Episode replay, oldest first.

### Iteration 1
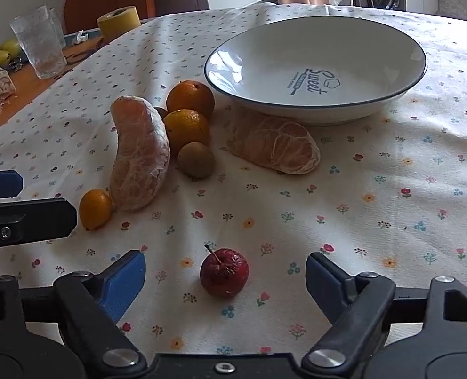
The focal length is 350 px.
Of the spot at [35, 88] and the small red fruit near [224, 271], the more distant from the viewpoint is the spot at [35, 88].

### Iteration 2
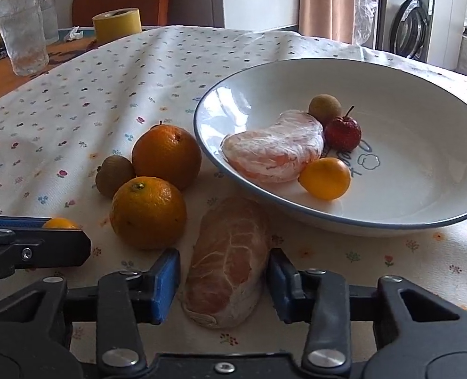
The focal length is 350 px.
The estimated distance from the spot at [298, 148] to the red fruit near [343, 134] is five centimetres.
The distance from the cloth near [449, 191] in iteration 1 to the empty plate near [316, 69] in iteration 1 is nineteen centimetres.

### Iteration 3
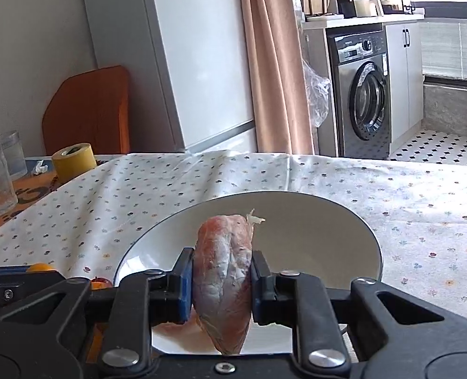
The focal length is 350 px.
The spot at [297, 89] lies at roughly one hundred twenty-nine centimetres from the camera.

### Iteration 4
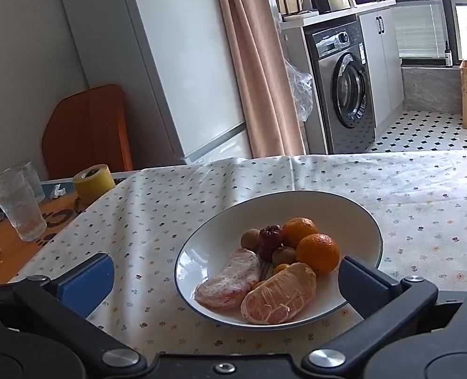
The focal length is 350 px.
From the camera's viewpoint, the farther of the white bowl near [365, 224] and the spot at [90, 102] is the spot at [90, 102].
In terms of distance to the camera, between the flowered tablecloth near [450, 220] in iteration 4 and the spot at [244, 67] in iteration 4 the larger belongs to the spot at [244, 67] in iteration 4.
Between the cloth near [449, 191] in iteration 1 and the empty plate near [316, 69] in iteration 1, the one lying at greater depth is the empty plate.
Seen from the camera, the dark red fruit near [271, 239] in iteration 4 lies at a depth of thirty-five centimetres.
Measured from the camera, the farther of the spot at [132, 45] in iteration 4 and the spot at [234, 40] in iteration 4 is the spot at [234, 40] in iteration 4.
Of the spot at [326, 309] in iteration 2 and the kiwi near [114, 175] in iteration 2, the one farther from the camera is the kiwi near [114, 175] in iteration 2.
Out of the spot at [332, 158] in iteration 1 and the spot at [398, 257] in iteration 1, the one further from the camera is the spot at [332, 158] in iteration 1.
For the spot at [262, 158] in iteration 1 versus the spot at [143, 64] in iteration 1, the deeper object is the spot at [143, 64] in iteration 1.
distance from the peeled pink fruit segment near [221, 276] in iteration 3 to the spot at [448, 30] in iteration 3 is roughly two hundred eighty-three centimetres
